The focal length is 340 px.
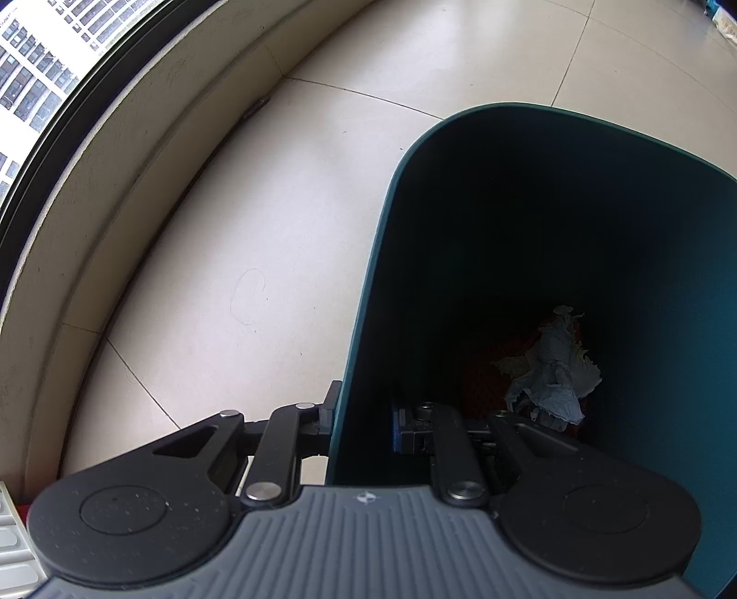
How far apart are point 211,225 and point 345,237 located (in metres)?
0.22

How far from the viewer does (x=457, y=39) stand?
1.598 feet

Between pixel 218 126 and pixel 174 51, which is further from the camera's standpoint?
pixel 218 126

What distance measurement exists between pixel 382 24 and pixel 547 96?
1.154 feet

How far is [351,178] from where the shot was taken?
463mm

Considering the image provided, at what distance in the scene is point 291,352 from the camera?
1.390ft

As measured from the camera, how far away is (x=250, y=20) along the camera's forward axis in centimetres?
38.7

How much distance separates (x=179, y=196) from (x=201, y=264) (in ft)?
0.43

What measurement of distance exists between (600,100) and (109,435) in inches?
39.86

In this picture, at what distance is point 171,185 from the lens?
47.3 cm

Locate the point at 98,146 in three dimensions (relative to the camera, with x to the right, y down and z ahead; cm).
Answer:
(-33.6, -19.9, 32.1)

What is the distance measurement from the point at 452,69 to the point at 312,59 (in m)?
0.26

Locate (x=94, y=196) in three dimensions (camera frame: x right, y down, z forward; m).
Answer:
(-0.359, -0.141, 0.355)

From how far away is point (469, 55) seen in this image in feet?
1.56

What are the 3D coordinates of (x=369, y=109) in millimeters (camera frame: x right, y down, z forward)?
(14, -295, 482)

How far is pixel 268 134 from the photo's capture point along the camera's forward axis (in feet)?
1.67

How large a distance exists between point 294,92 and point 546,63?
454 millimetres

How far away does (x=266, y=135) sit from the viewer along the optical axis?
0.51 metres

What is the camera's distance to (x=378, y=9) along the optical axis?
544 mm

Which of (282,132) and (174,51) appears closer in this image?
(174,51)
